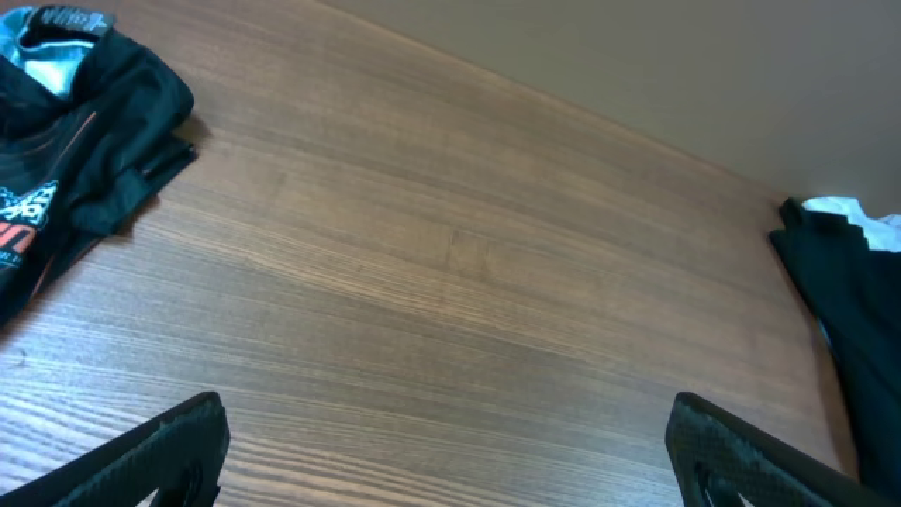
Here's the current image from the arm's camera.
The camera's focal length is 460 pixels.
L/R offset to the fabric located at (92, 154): 25.8cm left
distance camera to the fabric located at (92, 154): 32.5cm
